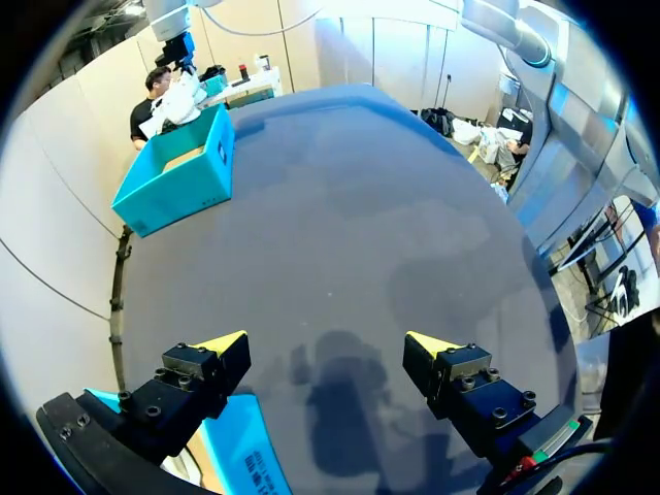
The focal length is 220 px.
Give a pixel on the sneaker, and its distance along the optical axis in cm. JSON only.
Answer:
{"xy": [180, 103], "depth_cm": 32.9}

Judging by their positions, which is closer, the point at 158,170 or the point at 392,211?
the point at 392,211

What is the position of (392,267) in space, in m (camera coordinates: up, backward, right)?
(-0.025, -0.352, 0.107)

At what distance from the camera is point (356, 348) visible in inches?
11.51

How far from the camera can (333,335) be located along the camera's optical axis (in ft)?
0.997

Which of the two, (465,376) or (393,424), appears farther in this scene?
(393,424)

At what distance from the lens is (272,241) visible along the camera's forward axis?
15.52 inches

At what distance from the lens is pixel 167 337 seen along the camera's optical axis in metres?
0.306

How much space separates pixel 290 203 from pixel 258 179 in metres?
0.128

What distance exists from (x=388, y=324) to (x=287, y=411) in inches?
7.88

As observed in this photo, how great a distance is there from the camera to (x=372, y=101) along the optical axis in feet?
2.323

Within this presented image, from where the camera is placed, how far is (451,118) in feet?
5.844

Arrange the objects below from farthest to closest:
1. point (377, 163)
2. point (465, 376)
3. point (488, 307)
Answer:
point (377, 163)
point (488, 307)
point (465, 376)

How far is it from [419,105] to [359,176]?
2.270 m

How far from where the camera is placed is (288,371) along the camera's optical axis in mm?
280

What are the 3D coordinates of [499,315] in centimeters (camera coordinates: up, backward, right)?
(-11.1, -28.7, 30.4)

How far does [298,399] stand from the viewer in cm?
25.8

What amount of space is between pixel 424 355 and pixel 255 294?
0.311 meters
